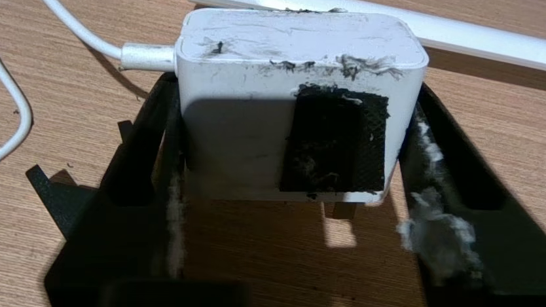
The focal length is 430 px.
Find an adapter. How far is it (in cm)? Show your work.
Position in the image: (292, 99)
Endpoints: (180, 101), (413, 110)
Apparent size = √((413 - 180)² + (110 - 101)²) = 233 px
True size ≈ 5.6 cm
Distance from the camera = focal length × true size / apparent size = 430 × 5.6 / 233 = 10.3 cm
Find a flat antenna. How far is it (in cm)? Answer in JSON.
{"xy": [480, 39], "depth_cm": 15.9}
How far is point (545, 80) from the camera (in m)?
0.189
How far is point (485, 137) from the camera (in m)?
0.164
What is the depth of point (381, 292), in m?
0.125
